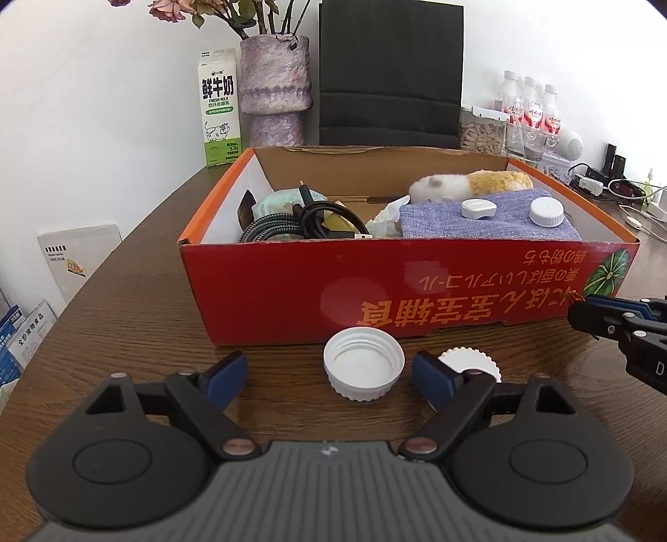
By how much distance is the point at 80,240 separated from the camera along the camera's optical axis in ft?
2.40

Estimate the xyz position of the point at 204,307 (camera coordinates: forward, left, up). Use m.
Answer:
(0.156, 0.067, -0.015)

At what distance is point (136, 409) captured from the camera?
6.9 cm

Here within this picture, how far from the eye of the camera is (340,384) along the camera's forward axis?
0.475 feet

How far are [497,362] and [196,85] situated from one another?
711 mm

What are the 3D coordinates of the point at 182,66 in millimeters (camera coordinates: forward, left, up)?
(502, 322, 460)

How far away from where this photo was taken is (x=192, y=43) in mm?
472

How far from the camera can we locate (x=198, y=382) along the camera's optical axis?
105 mm

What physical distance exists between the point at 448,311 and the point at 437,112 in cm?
45.8

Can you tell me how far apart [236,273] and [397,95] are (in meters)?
0.48

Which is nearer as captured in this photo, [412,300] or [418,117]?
[412,300]

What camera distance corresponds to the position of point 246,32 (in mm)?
413

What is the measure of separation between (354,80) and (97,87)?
633 mm

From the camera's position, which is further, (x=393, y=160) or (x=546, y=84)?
(x=546, y=84)

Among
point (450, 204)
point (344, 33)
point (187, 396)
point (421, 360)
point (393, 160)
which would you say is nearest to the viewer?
point (187, 396)

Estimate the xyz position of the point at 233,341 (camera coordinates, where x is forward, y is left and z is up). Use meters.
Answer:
(0.174, 0.057, -0.037)

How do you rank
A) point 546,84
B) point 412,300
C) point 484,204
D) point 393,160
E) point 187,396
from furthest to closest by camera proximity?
1. point 546,84
2. point 393,160
3. point 484,204
4. point 412,300
5. point 187,396

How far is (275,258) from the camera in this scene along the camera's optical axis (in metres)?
0.14

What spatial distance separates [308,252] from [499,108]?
25.20 inches

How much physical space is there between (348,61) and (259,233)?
0.42 m

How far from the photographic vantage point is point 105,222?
0.71 metres

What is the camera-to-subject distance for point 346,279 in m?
0.15
